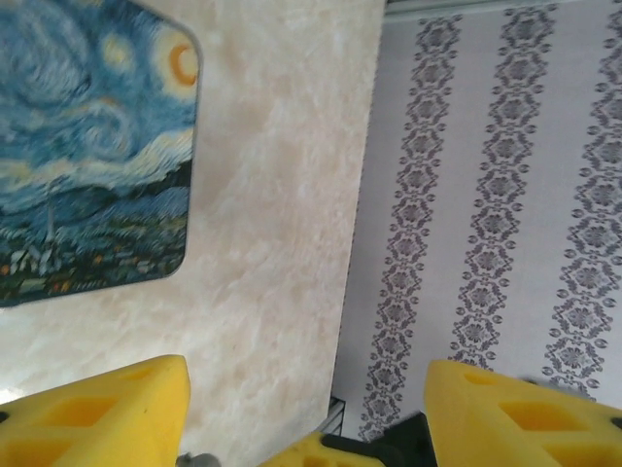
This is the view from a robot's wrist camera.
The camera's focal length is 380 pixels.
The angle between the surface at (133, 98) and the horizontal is 1 deg.
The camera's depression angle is 28 deg.
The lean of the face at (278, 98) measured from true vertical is 90 deg.
